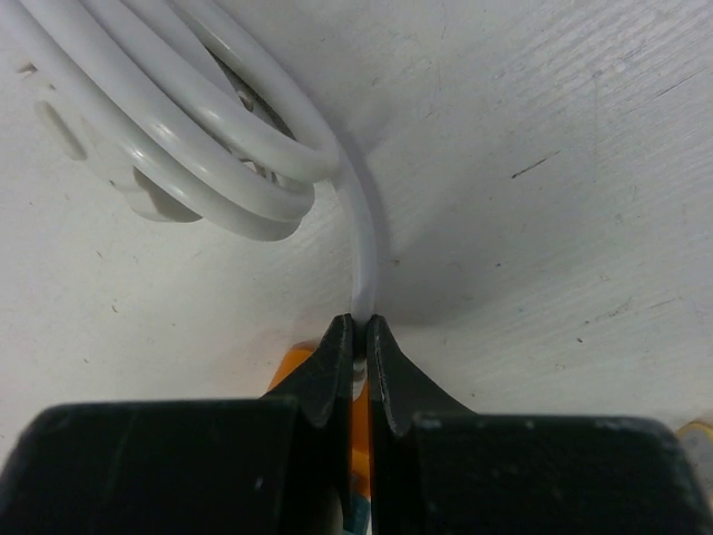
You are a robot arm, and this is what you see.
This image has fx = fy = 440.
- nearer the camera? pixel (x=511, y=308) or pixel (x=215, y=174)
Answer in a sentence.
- The nearer one is pixel (x=215, y=174).
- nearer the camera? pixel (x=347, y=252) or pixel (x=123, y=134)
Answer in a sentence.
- The nearer one is pixel (x=123, y=134).
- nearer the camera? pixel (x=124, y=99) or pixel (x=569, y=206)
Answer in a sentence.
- The nearer one is pixel (x=124, y=99).
